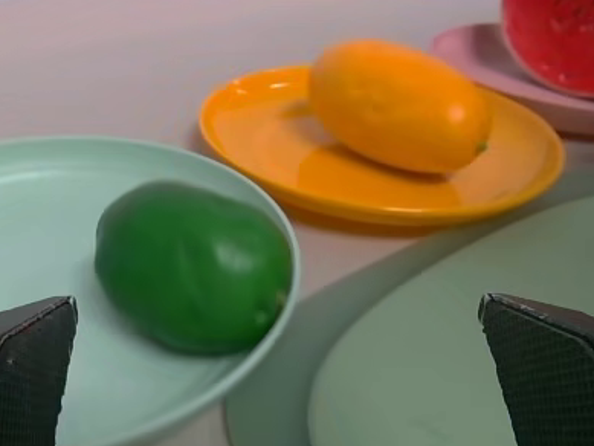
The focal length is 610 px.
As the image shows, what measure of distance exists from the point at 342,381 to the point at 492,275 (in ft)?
0.317

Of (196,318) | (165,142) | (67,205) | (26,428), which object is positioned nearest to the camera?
(26,428)

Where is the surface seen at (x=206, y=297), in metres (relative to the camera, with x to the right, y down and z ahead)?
(-0.028, 0.023, 0.182)

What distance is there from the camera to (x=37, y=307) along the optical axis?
86mm

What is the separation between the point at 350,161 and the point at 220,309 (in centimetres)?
16.3

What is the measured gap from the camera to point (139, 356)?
19.5cm

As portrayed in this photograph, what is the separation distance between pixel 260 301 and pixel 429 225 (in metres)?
0.115

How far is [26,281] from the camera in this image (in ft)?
0.724

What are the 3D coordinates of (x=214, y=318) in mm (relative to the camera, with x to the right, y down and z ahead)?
(-25, 30, 183)

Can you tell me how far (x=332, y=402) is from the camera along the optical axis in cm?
18.5

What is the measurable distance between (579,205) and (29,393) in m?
0.303

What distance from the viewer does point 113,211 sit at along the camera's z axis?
0.207 meters

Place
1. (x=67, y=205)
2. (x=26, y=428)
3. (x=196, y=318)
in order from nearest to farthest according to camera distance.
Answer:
(x=26, y=428), (x=196, y=318), (x=67, y=205)

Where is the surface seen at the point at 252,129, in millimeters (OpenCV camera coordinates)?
(-25, -52, 339)

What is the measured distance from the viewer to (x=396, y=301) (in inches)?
9.20

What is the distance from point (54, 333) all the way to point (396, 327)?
0.504 ft

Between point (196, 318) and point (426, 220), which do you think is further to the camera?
point (426, 220)

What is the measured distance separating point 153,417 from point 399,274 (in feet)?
0.408

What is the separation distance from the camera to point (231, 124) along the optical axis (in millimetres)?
336

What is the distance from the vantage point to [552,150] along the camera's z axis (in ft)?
1.059

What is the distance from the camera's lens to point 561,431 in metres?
0.082

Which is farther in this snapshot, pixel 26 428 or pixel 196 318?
pixel 196 318

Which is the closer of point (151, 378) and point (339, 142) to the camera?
point (151, 378)
